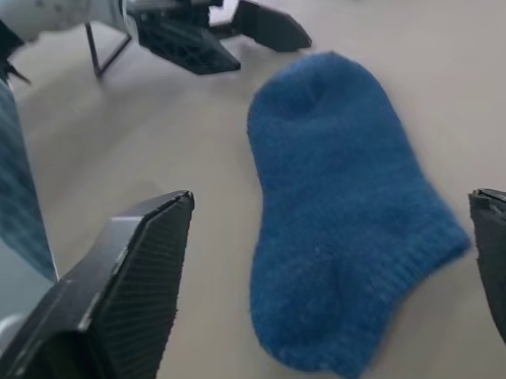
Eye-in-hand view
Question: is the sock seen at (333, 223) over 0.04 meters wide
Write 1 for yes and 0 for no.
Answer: 1

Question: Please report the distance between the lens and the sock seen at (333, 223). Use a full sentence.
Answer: From the viewpoint of this photo, the sock seen at (333, 223) is 0.178 meters away.

